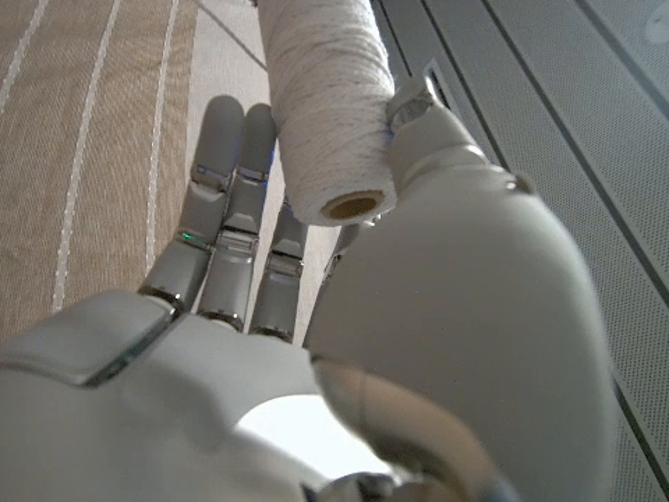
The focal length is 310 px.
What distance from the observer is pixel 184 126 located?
58.1 centimetres

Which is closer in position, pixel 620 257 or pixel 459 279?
pixel 459 279

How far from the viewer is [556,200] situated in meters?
1.045

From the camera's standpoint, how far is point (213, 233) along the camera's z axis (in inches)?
4.06

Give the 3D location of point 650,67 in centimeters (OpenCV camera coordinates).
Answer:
(82.7, -44.9, 96.1)

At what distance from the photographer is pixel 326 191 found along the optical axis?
10.9 centimetres

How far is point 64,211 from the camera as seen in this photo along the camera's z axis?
392 millimetres

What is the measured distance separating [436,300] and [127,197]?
0.532 metres

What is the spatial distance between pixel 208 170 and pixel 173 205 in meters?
0.455

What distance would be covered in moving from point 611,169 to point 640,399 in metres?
0.559

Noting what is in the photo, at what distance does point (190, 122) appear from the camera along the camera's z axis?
0.595 meters

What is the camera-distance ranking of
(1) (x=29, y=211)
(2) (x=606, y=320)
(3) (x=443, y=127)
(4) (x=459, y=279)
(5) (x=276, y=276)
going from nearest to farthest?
(4) (x=459, y=279), (3) (x=443, y=127), (5) (x=276, y=276), (1) (x=29, y=211), (2) (x=606, y=320)

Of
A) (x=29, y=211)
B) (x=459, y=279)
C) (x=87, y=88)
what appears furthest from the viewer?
(x=87, y=88)

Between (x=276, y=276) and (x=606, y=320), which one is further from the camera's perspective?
(x=606, y=320)

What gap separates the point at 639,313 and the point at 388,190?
1101 millimetres

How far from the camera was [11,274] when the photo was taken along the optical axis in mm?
329

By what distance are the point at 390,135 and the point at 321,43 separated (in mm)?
42

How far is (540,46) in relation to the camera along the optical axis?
1138 millimetres

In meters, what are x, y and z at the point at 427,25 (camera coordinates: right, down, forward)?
(0.392, -0.910, 1.445)

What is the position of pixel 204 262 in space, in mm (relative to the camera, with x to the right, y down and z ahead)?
(-44, 4, 99)

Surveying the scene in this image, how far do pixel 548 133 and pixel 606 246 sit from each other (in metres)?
0.362

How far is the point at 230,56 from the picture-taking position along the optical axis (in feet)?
2.465

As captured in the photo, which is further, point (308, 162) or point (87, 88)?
point (87, 88)
